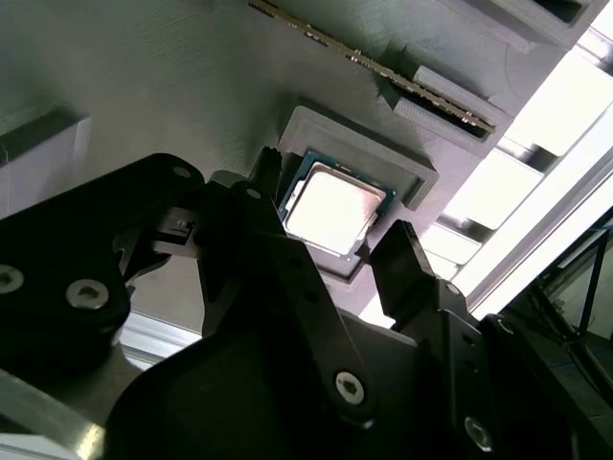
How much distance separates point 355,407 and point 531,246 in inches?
6.11

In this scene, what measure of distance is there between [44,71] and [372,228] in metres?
0.136

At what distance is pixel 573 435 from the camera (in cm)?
7.8

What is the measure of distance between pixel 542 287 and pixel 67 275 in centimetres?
134.5

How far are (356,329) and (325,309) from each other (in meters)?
0.013

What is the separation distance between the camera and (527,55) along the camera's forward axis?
127mm

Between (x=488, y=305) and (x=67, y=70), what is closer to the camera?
(x=67, y=70)

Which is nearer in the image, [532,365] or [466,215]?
[532,365]

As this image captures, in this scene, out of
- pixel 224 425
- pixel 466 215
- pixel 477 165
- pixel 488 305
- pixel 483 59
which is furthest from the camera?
pixel 488 305

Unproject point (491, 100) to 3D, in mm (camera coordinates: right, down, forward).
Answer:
(67, -46, 135)

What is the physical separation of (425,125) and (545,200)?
0.281ft

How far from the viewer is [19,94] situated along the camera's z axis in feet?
0.453

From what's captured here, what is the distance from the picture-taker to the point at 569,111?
14.4 cm

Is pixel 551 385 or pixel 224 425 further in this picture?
pixel 551 385

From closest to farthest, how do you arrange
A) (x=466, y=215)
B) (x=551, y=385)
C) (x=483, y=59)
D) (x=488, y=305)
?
1. (x=551, y=385)
2. (x=483, y=59)
3. (x=466, y=215)
4. (x=488, y=305)

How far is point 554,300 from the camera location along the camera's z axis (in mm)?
1147

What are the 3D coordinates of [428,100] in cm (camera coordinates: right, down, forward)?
(3.7, -3.8, 11.4)

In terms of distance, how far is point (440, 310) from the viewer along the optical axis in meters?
0.103

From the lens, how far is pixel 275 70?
0.131 meters

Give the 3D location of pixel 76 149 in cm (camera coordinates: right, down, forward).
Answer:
(-8.9, -3.0, 14.6)

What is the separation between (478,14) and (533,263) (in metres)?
0.119

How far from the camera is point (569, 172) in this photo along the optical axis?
0.516 feet

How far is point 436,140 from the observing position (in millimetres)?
143
